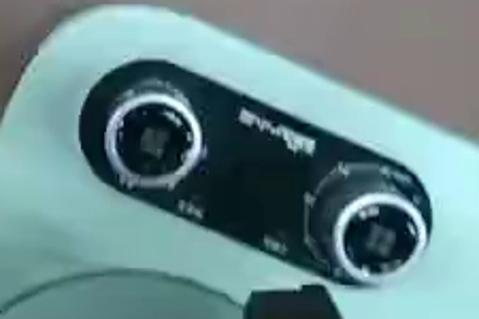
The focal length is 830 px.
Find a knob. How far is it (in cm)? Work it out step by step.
Pixel: (371, 213)
Opposite edges: (364, 284), (375, 167)
Size in the image = √((375 − 364)² + (284 − 167)²) = 118 px
Actual size ≈ 4.0 cm
Depth = focal length × actual size / size in the image = 830 × 4.0 / 118 = 28.1 cm
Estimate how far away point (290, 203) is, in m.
0.299
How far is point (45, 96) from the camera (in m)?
0.297
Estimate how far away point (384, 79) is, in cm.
35.2
